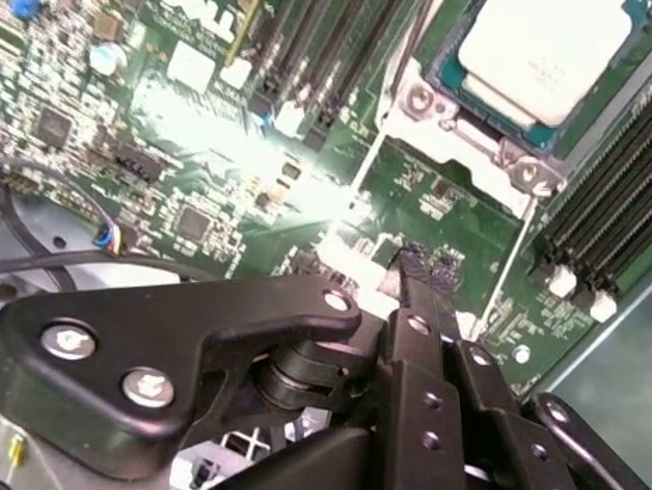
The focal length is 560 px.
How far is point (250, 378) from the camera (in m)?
0.110
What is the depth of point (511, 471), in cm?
8.9
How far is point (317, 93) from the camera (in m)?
0.186
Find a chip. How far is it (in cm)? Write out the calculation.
Location: (55, 127)
Endpoints: (46, 145), (59, 112)
Size in pixels = sqrt((59 - 46)**2 + (145 - 112)**2) = 35 px
Physical size ~ 1.3 cm
Depth = focal length * physical size / size in pixels = 560 * 1.3 / 35 = 20.8 cm
